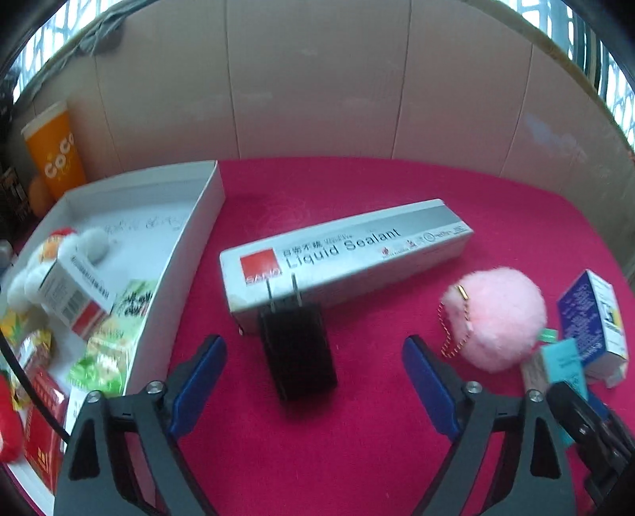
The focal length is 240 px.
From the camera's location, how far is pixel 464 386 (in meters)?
0.064

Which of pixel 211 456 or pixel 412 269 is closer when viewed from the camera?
pixel 211 456

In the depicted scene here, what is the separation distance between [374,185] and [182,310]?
21.8cm

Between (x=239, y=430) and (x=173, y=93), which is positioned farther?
(x=173, y=93)

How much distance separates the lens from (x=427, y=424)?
0.337ft

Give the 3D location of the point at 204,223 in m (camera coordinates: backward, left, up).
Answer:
(-0.180, 0.088, 0.034)

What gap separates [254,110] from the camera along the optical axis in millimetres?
255

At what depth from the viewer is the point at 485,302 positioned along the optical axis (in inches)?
4.05

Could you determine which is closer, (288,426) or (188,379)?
(188,379)

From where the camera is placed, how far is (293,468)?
0.090 m

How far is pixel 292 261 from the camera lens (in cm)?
13.6

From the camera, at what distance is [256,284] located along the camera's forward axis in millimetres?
126

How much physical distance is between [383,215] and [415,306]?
0.067 m

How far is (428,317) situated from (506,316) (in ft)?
0.188

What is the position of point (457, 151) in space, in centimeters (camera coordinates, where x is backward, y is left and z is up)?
(-26.9, -19.8, 15.9)

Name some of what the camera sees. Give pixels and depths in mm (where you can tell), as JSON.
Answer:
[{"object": "cardboard wall", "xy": [317, 79], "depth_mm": 223}, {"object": "white tray", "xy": [206, 206], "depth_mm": 182}, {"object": "black charger plug", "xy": [296, 349], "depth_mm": 109}, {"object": "silver Liquid Sealant box", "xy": [349, 254], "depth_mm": 140}, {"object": "orange cup", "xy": [55, 151]}, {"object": "pink plush ball", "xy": [495, 317], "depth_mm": 97}]

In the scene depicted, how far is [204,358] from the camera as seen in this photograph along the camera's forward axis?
0.085 metres

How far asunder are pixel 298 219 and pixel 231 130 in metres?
0.181
